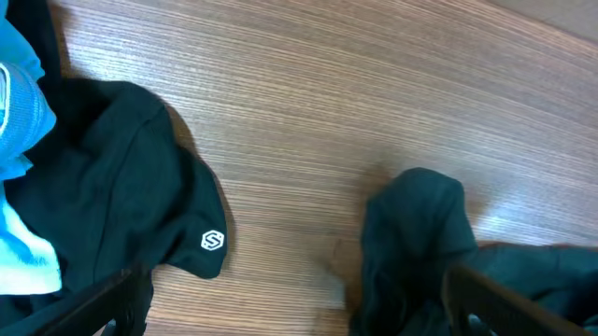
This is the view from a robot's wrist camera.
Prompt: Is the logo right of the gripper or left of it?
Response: left

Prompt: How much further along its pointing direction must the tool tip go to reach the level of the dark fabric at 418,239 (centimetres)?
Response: roughly 16.8 centimeters

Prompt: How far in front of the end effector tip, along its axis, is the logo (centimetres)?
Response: roughly 13.2 centimeters

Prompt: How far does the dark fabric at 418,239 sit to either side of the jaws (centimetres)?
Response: 11.8 centimeters to the right

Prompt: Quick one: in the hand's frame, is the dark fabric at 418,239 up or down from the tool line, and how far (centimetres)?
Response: 12.2 centimeters down

